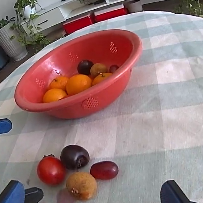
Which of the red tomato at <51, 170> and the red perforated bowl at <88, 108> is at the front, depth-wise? The red tomato is closest.
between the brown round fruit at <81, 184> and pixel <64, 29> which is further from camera Pixel <64, 29>, by depth.
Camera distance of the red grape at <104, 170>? 167 mm from the camera.
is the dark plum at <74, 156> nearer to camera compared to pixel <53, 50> Yes.
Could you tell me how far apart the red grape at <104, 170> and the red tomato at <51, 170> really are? About 54 mm.
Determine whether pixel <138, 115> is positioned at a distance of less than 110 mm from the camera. No.
